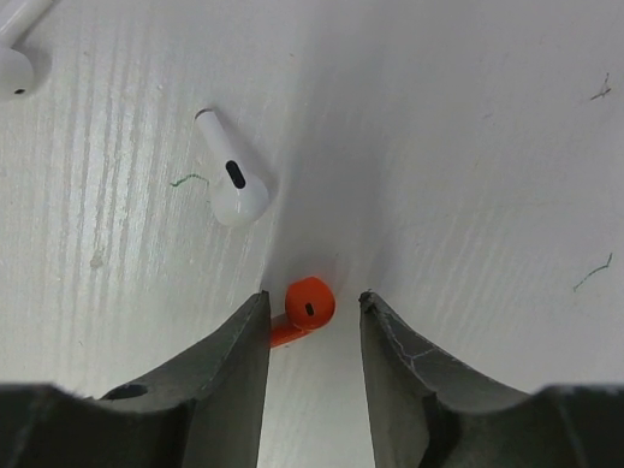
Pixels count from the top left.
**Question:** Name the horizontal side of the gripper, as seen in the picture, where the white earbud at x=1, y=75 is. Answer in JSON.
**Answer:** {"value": "left"}

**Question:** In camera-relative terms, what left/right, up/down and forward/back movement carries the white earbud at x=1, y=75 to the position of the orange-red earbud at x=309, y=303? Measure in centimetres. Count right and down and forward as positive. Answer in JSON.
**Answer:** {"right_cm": 7.3, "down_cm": 5.9, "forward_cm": 3.8}

